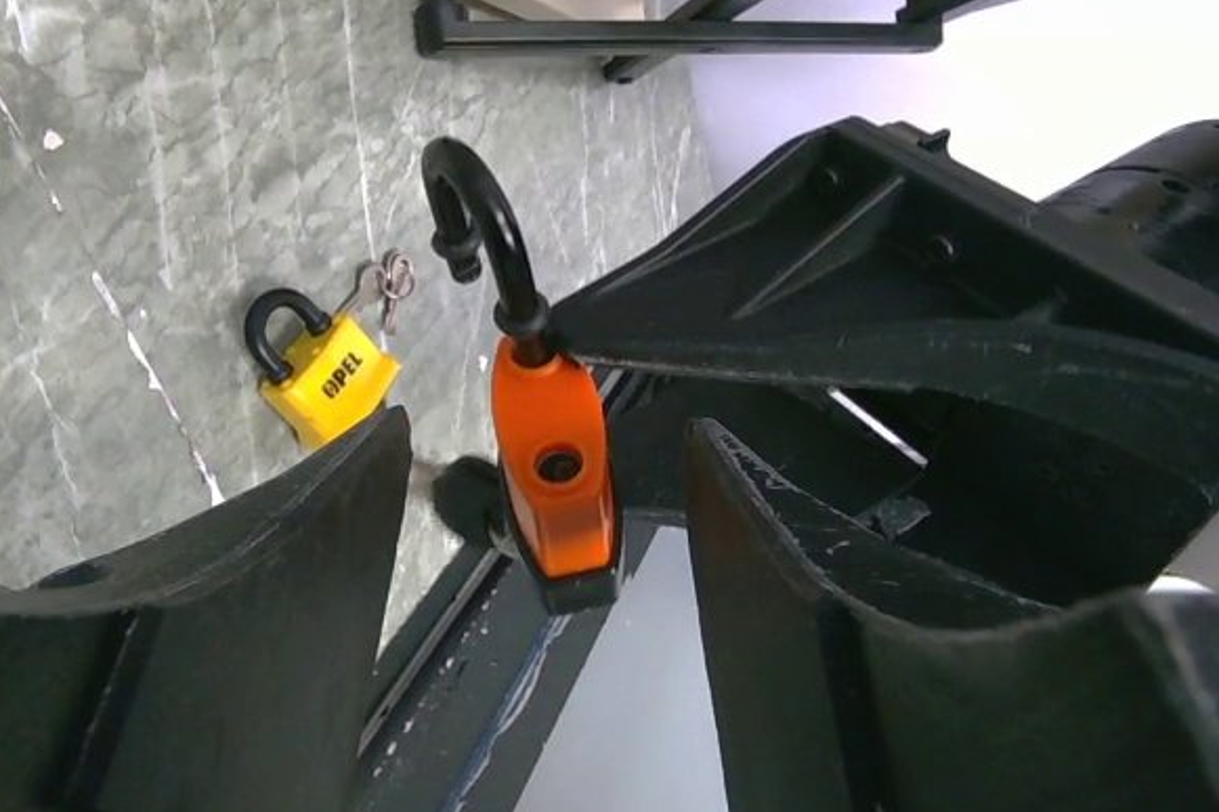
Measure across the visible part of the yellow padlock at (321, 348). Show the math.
Physical size ≈ 4.5 cm
Edges: (269, 401), (351, 319)
Size in the image = √((351 − 269)² + (401 − 319)²) = 116 px
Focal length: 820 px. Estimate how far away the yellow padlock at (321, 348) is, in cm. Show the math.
Depth = focal length × physical size ÷ size in the image = 820 × 4.5 ÷ 116 = 31.8 cm
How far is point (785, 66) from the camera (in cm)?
77.1
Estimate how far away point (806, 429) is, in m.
0.20
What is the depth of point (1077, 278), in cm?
14.6
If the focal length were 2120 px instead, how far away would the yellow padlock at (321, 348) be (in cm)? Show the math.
Depth = focal length × physical size ÷ size in the image = 2120 × 4.5 ÷ 116 = 82.2 cm
